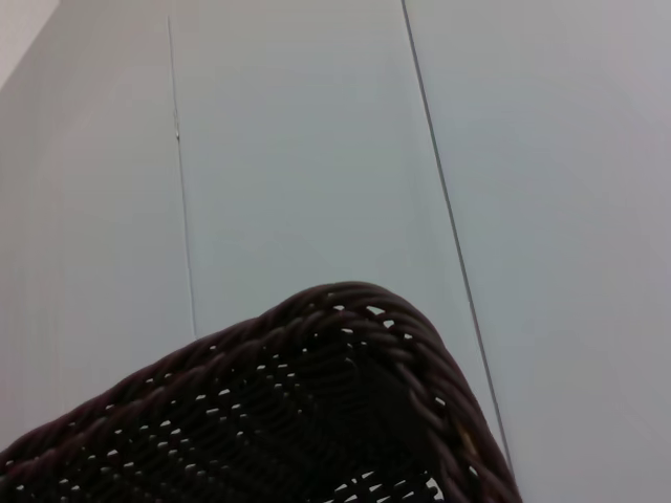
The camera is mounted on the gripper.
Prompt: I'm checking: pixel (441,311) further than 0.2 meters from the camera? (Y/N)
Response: Y

